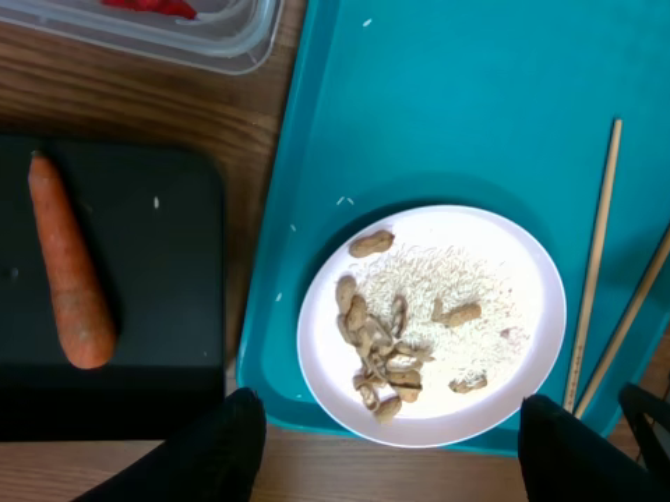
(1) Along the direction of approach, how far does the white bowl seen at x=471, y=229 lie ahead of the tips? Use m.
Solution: 0.208 m
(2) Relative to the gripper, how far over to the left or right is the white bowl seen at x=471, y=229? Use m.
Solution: Right: 0.052 m
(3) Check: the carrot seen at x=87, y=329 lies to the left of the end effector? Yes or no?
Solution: Yes
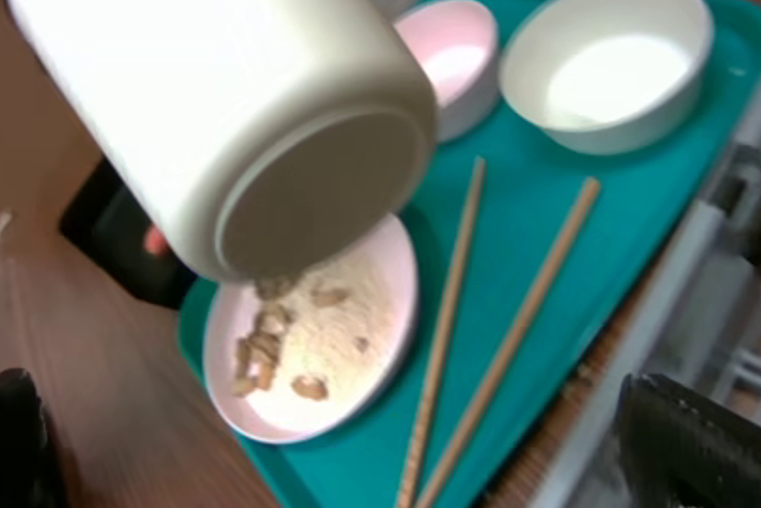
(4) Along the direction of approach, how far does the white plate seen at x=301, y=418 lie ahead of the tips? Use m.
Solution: 0.229 m
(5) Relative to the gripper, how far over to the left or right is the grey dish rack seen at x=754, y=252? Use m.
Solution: Right: 0.188 m
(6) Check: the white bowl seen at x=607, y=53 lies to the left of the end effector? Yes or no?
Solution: No
